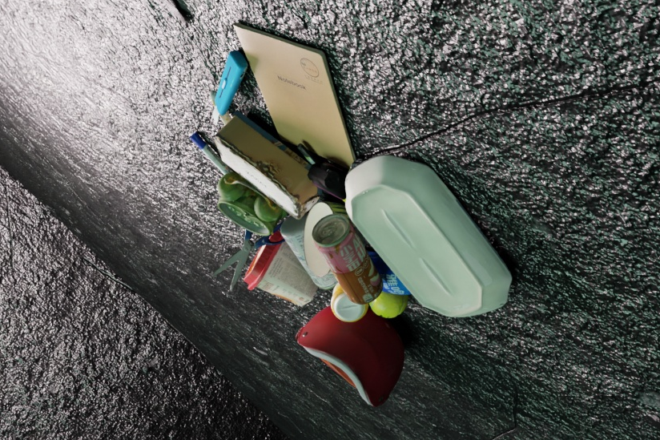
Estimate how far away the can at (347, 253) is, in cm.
103.0
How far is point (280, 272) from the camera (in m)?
1.315
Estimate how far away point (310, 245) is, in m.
1.086
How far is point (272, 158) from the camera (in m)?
1.062
